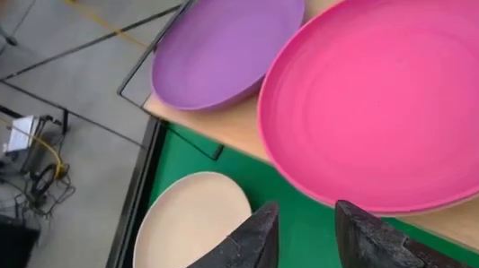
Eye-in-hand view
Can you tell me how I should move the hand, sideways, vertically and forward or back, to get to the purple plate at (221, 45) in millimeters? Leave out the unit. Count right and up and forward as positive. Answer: (-86, 71, 282)
